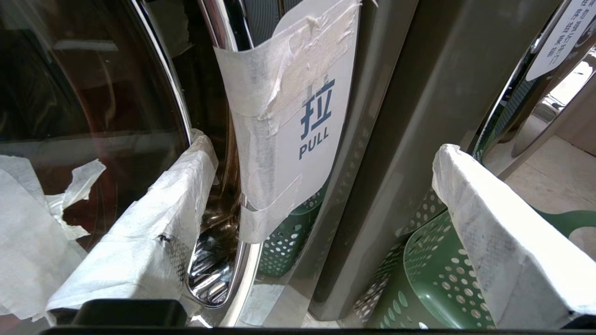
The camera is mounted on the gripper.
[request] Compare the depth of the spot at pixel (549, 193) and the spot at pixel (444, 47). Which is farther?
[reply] The spot at pixel (549, 193)
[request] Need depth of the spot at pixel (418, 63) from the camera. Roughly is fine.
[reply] 8 inches
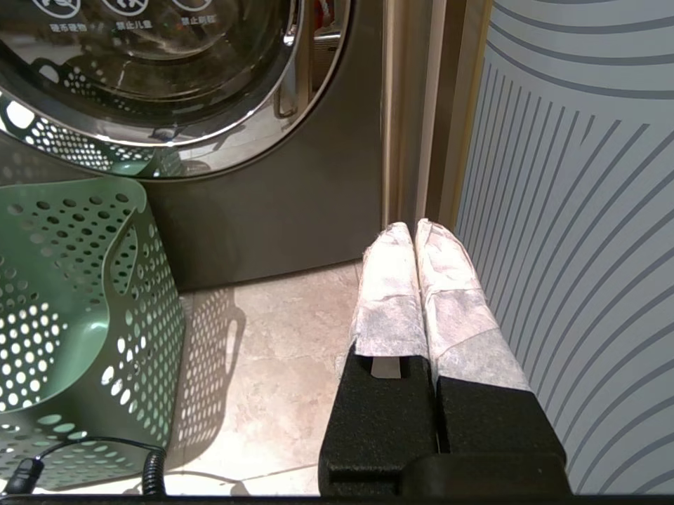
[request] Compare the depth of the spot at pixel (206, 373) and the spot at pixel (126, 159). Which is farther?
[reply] The spot at pixel (206, 373)
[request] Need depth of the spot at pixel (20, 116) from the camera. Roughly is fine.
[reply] 25 inches
